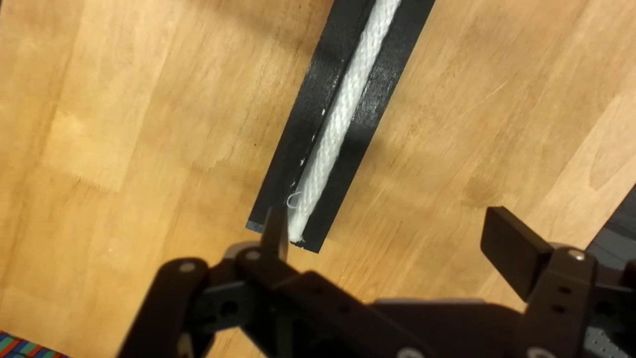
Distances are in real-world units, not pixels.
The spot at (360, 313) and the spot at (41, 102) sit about 0.39 metres from each other.
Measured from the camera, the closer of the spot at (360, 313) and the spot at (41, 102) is the spot at (360, 313).
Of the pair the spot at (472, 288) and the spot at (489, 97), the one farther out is the spot at (472, 288).
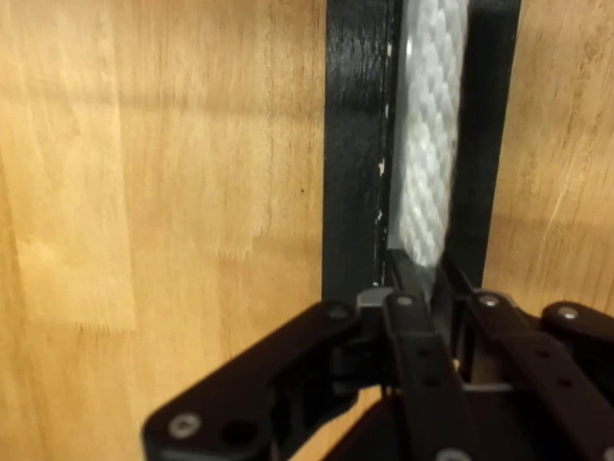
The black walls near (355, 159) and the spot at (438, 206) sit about 0.04 metres from each other.
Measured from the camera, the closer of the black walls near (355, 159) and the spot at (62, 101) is the black walls near (355, 159).
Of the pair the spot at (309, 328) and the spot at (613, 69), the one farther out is the spot at (613, 69).
